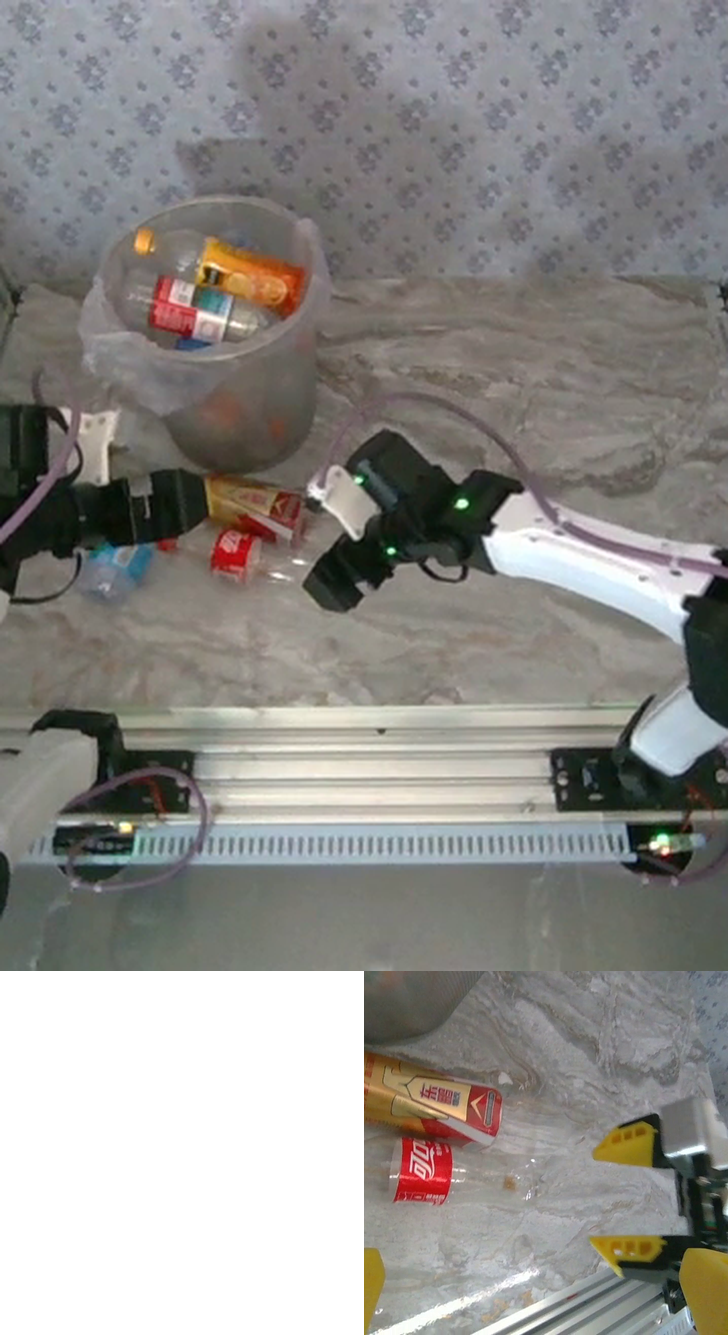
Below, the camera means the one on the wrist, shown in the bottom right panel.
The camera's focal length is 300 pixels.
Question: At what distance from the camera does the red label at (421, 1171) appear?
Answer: roughly 10.2 inches

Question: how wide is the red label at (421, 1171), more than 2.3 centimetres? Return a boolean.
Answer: true

